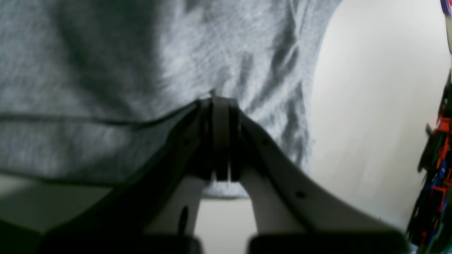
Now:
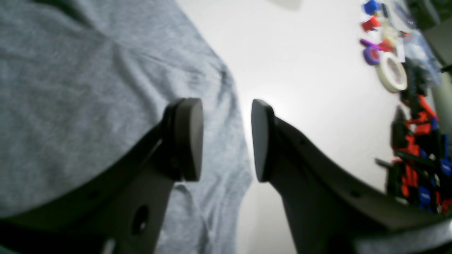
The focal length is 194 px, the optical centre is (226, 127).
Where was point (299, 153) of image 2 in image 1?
on the gripper
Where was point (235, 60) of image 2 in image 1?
out of view
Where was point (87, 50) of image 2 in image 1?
out of view
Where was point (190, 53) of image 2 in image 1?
out of view
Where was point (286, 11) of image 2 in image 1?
out of view
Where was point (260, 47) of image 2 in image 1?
out of view
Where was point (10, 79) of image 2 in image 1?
out of view
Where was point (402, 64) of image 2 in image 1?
out of view
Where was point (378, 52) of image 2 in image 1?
out of view
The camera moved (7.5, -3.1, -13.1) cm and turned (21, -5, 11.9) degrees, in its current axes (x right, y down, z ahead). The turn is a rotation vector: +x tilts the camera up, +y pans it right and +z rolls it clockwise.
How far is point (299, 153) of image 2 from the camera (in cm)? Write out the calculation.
Same point in image 1: it moves with the camera, so can't triangulate
Estimated depth ~ 7.3 cm
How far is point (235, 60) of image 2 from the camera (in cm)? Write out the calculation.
Same point in image 1: out of view, so can't triangulate
Estimated depth ~ 32.3 cm
